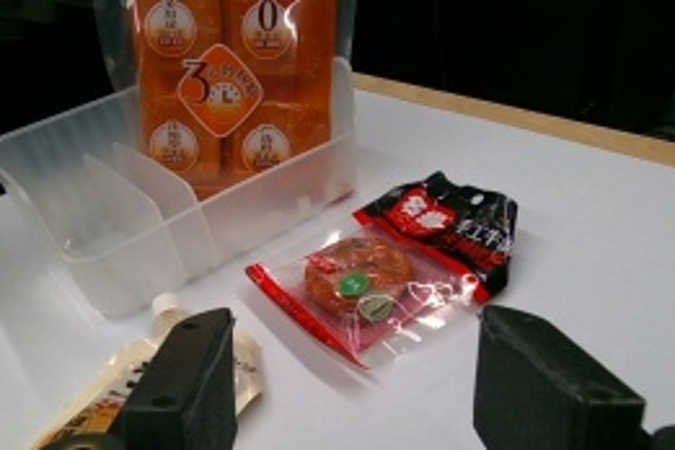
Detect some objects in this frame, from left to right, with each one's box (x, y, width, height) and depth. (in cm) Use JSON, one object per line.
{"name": "orange plastic package", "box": [129, 0, 210, 199], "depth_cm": 39.5}
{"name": "red black snack package", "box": [354, 171, 163, 132], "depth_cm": 33.5}

